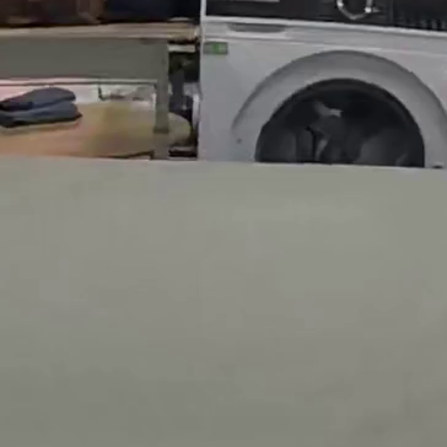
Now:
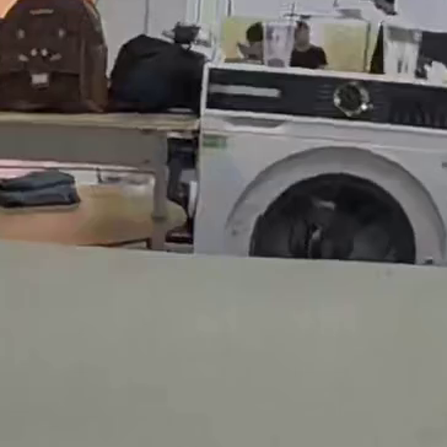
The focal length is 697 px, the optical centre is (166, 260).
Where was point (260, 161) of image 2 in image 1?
[264, 68]
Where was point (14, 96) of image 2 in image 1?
[8, 11]
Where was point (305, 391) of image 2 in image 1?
[318, 295]
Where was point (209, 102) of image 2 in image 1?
[209, 9]
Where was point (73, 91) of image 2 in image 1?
[68, 2]
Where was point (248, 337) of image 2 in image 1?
[258, 242]
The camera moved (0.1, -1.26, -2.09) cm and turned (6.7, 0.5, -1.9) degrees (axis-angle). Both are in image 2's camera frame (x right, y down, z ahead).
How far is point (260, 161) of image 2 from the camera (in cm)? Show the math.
Same point in image 1: (264, 68)
Lens distortion: too large to triangulate
Depth ≈ 137.3 cm
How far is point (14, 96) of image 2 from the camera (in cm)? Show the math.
Same point in image 1: (8, 11)
Lens distortion: too large to triangulate
Depth ≈ 139.7 cm
